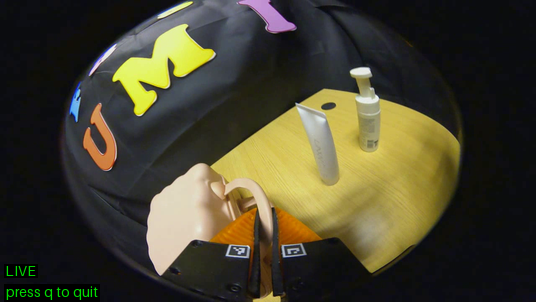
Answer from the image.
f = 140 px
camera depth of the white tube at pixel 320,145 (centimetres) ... 15.5
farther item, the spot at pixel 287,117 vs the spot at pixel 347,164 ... spot at pixel 287,117
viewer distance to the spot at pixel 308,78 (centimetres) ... 43.2
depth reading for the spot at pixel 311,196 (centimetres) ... 22.6
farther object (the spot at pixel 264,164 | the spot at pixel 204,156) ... spot at pixel 204,156
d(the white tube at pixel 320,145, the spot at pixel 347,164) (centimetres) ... 12.7
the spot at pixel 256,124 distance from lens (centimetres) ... 46.3
